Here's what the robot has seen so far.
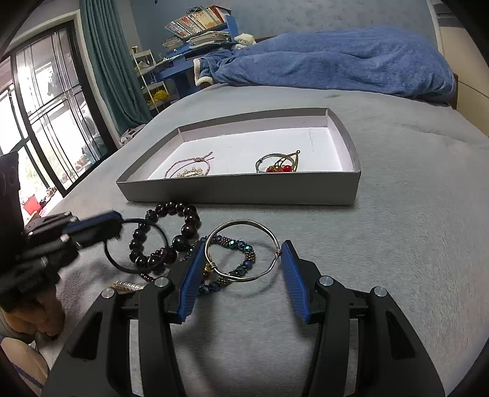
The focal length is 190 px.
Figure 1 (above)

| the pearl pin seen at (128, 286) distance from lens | 13.2 centimeters |
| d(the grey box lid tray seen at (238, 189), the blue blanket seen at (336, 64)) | 84.2 centimeters |
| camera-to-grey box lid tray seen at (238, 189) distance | 17.1 centimeters |
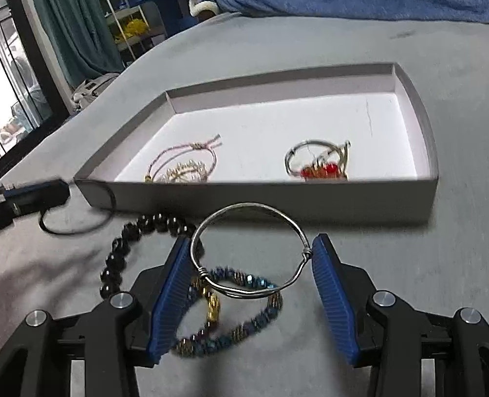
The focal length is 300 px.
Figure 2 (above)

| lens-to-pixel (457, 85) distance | 27.4 centimeters |
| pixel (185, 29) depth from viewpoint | 176.5 centimeters |
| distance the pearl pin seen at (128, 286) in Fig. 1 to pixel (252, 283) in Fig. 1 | 11.0 centimeters |
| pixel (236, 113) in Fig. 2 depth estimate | 33.9 centimeters |
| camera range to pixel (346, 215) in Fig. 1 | 14.7 centimeters |
